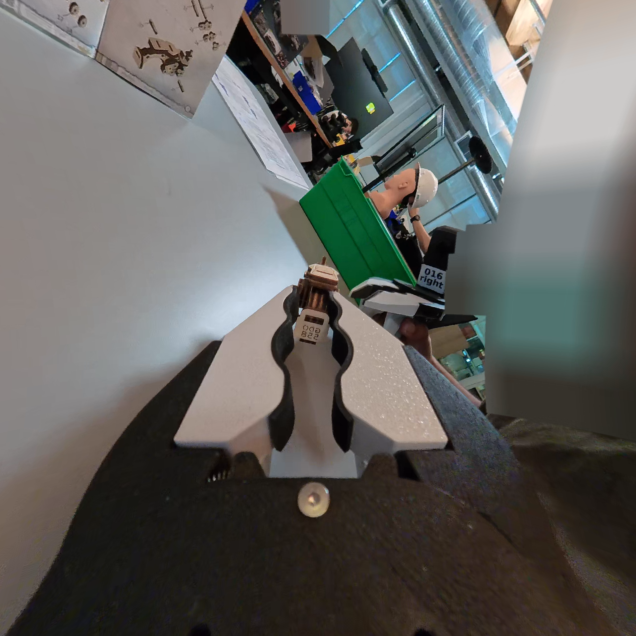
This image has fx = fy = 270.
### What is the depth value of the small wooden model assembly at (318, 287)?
0.14 m

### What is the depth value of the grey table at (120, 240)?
0.14 m

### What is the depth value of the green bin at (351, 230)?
0.46 m

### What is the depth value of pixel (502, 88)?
3.57 m

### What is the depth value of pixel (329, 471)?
0.19 m

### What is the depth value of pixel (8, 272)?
0.09 m

